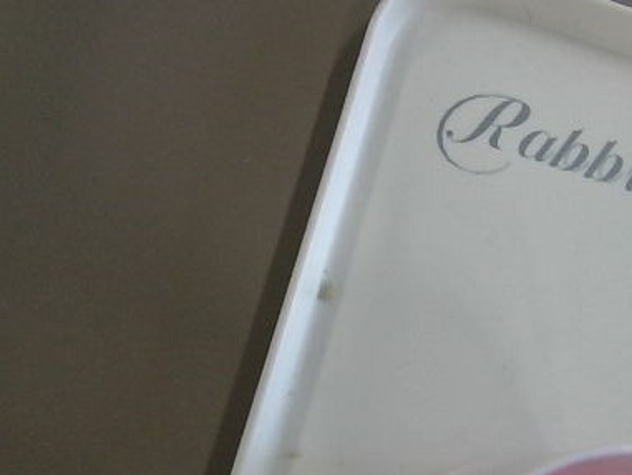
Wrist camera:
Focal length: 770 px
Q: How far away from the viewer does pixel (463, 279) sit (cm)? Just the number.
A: 22.3
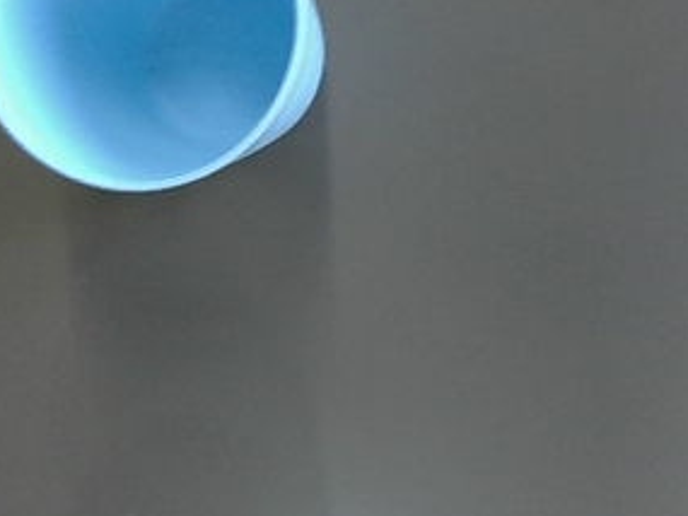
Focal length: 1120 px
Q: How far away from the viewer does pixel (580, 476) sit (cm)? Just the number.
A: 31.1
